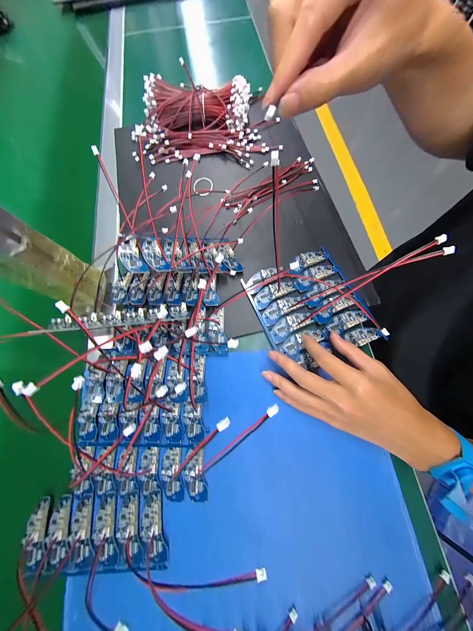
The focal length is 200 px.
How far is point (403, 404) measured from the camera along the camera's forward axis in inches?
7.70

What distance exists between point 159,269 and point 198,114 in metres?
0.373

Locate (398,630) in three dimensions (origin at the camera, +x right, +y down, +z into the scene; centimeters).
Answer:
(14.6, 28.5, 18.1)

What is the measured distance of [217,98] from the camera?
0.376 metres

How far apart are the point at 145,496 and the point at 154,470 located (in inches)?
1.02

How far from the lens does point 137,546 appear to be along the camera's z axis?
207 millimetres

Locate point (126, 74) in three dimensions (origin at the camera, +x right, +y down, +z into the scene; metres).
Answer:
(-0.343, -0.750, 0.622)

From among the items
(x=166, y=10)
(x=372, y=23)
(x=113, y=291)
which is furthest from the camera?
(x=166, y=10)

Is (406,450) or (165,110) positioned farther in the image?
(165,110)

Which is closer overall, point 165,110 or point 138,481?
point 138,481

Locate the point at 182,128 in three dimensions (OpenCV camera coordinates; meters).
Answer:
(-0.109, -0.380, 0.408)

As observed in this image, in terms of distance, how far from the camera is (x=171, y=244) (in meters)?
0.278

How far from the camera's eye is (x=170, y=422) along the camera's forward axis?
9.42 inches

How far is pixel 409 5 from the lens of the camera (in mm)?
127

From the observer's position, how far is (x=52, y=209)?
0.855 meters

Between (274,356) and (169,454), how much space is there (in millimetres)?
167

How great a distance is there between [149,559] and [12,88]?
1.256 metres

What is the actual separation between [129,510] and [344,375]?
0.267m

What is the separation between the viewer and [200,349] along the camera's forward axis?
267 mm

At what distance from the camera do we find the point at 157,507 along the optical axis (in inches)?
8.27

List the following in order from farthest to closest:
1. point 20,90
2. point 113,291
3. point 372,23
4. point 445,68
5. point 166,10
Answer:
point 20,90
point 166,10
point 113,291
point 445,68
point 372,23

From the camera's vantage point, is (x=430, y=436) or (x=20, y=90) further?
(x=20, y=90)

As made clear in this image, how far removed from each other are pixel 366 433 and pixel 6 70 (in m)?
1.300
